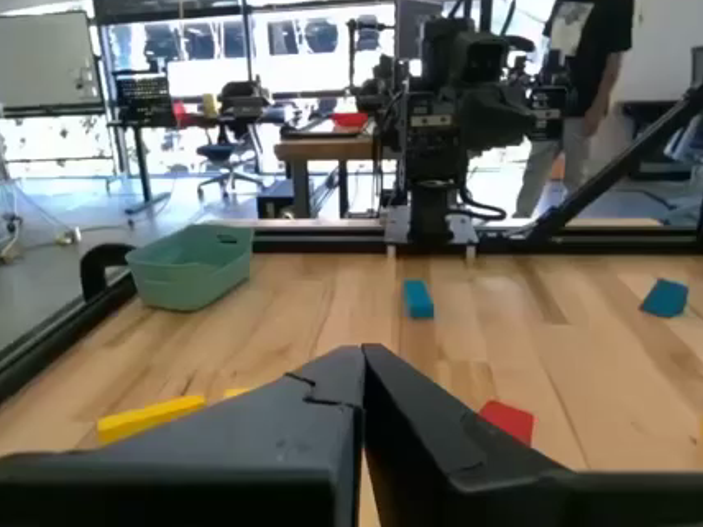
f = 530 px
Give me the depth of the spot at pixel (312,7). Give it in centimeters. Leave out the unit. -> 412.2
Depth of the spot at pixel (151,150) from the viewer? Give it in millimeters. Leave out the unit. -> 4452
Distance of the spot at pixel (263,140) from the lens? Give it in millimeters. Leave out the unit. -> 4246
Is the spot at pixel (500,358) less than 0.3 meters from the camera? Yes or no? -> No.
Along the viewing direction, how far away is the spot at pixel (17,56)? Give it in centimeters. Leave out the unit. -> 417.5
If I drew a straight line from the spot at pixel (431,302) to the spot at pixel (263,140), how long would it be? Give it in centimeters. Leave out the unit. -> 389.5
